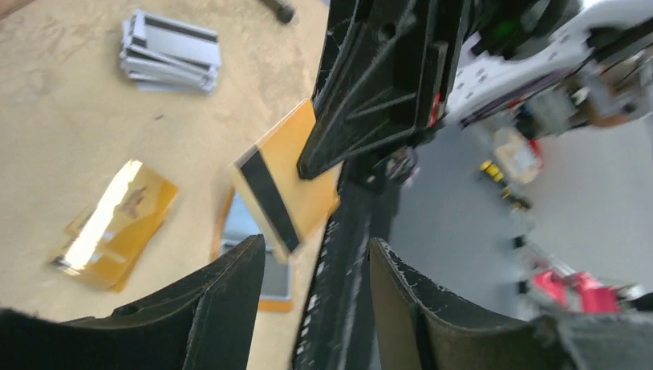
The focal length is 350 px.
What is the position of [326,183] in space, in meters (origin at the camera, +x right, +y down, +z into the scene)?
(0.000, -0.001, 0.202)

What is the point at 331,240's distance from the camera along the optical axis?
1.597ft

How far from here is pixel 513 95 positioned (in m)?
0.75

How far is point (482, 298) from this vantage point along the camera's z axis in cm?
64.7

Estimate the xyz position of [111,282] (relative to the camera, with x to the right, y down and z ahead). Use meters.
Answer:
(-0.184, 0.084, 0.297)

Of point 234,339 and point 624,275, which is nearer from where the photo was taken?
point 234,339

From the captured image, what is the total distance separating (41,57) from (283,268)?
0.34m

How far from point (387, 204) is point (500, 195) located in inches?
16.64

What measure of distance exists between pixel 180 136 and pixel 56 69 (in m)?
0.13

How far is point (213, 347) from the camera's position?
82 millimetres

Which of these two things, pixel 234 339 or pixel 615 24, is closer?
pixel 234 339

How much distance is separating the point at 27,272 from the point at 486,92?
537 millimetres

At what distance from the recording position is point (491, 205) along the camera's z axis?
799 millimetres

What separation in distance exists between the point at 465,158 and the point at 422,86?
67.3 cm

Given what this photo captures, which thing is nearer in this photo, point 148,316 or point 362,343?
point 148,316

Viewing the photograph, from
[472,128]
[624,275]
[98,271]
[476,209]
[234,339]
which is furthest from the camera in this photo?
[624,275]

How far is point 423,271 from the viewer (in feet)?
1.89

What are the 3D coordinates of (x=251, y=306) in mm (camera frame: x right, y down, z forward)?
(-26, 42, 119)

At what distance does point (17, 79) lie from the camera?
33.4cm

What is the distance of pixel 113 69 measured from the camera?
1.287 ft

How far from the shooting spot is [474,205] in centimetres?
75.2

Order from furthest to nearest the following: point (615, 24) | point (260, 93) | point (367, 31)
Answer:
1. point (260, 93)
2. point (615, 24)
3. point (367, 31)

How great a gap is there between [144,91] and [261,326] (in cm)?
30.3
